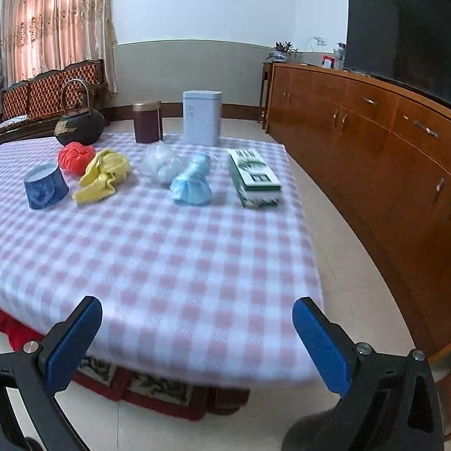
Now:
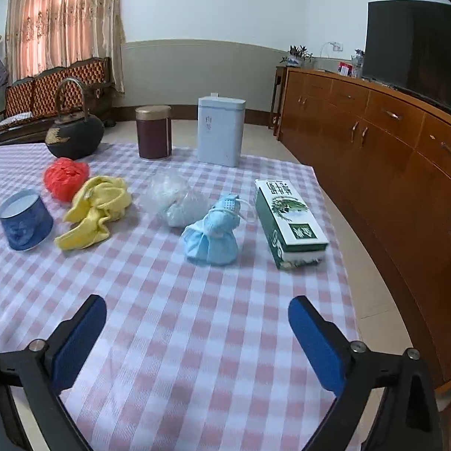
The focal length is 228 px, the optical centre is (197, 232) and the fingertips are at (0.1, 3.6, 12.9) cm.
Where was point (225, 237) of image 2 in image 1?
[200, 182]
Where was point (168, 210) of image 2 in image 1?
[159, 170]
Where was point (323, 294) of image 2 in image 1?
[281, 225]
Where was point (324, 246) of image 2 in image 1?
[279, 189]
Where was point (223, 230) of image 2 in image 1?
[198, 176]
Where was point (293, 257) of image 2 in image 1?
[254, 196]
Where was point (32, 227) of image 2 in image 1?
[53, 189]
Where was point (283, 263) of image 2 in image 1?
[247, 202]
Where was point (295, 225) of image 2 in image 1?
[255, 174]
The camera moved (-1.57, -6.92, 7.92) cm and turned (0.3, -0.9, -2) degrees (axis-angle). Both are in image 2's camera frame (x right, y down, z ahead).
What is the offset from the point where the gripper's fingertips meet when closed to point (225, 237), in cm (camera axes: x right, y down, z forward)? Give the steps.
In image 1: (200, 182)
Lens distortion: small
Corrected for the turn = (200, 182) rotated by (-0.3, 0.9, 2) degrees = (205, 183)
Disparity in y = 183 - 237 = -54 px
Pixels from centre = 183 - 232 = -49 px
Depth = (focal length * move down - pixels from centre * move ahead) / disparity = (228 * (-6.92) - (-49) * 7.92) / (-54) = (-1577.76 - (-388.08)) / (-54) = -1189.68 / (-54) = 22.0 cm
Right of the camera = (x - centre x) * depth / focal length = (225 - 197) * 22.0 / 228 = 2.7 cm
Down from the camera = (y - centre y) * depth / focal length = (237 - 232) * 22.0 / 228 = 0.5 cm
From the fingertips = (right, down, depth) - fingertips = (2.7, 0.5, 22.0) - (0.1, 3.6, 12.9) = (2.6, -3.1, 9.1) cm
Between the fingers? no
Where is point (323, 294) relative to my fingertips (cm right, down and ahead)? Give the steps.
In image 1: (281, 225)
Lens distortion: too large to triangulate
Depth ≈ 20.3 cm
Right of the camera ≈ 13.0 cm
Down from the camera ≈ 6.4 cm
From the fingertips = (right, down, depth) - fingertips = (13.0, 6.4, 20.3) - (0.1, 3.6, 12.9) = (12.9, 2.8, 7.4) cm
Between the fingers? no
